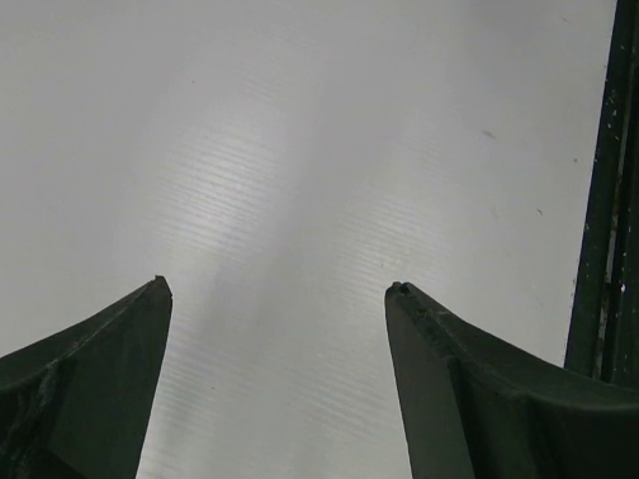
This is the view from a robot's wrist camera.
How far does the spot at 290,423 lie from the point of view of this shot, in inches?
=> Around 11.1 in.
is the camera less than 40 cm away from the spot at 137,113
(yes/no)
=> Yes.
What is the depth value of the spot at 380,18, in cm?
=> Around 37.7 cm.
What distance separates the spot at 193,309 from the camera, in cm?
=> Around 28.8 cm.
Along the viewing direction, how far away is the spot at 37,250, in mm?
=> Around 278 mm.
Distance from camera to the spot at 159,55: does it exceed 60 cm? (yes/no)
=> No.
